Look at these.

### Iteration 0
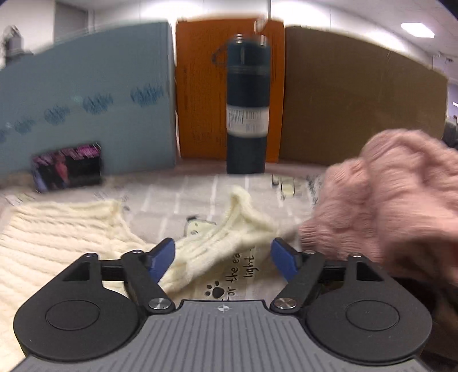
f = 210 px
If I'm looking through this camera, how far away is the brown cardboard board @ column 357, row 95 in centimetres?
31.7 cm from the camera.
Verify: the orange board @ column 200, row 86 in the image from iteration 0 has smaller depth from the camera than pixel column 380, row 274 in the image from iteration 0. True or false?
false

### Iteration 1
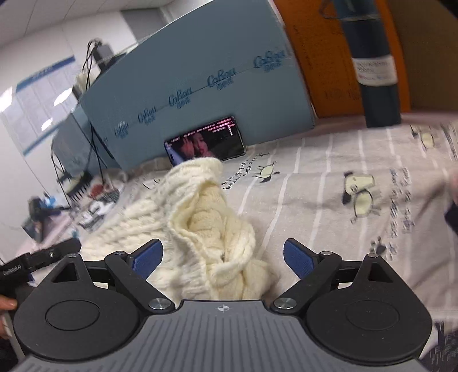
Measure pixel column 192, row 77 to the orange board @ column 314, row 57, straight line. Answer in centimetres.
Roughly 22.1 cm in a straight line.
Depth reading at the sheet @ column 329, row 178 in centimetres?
It's 21.5 cm away.
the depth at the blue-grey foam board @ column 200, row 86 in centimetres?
34.8 cm, roughly.
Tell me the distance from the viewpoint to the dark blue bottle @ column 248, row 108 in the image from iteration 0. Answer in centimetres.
It's 29.4 cm away.
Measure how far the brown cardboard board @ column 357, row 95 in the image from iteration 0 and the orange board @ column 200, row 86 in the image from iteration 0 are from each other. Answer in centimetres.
Estimated: 29.4 cm.

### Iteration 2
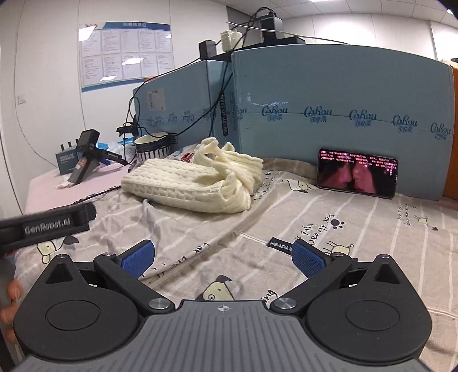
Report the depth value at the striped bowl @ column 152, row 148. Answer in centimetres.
Estimated at 60.9 cm.
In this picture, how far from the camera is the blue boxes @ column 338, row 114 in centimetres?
Looks like 33.8 cm.
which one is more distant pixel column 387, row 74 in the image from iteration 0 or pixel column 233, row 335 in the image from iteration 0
Pixel column 387, row 74 in the image from iteration 0.
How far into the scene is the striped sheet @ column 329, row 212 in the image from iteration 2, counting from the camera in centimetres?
Estimated at 28.3 cm.
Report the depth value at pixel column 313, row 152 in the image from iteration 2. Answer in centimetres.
About 39.0 cm from the camera.
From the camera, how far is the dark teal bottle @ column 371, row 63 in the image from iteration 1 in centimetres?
Approximately 20.0 cm.
